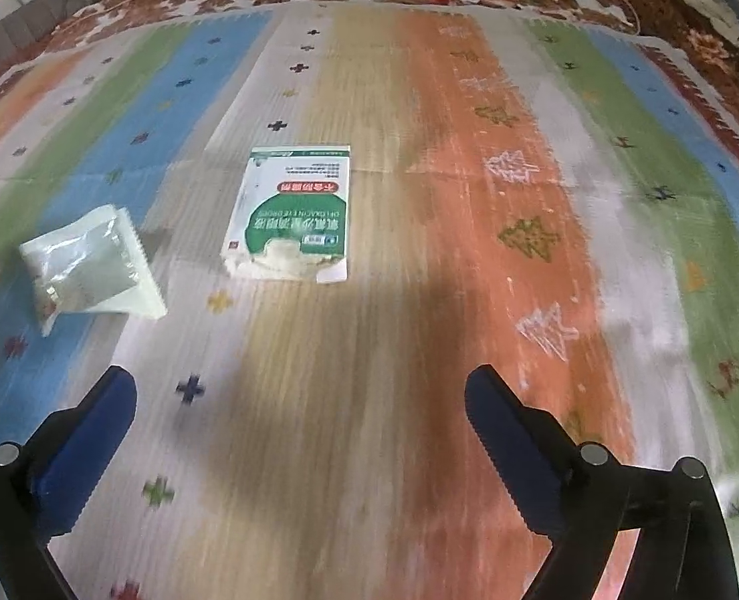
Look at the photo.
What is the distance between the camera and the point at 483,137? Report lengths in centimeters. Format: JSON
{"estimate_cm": 31.5}
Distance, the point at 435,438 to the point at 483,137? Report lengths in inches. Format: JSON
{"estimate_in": 9.6}
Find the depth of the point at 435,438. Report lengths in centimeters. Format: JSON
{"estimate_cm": 18.6}
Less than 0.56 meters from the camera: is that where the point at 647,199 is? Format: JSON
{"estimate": true}
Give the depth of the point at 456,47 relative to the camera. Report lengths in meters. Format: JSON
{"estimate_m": 0.424}
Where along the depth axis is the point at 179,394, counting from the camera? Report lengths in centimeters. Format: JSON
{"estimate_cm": 19.2}
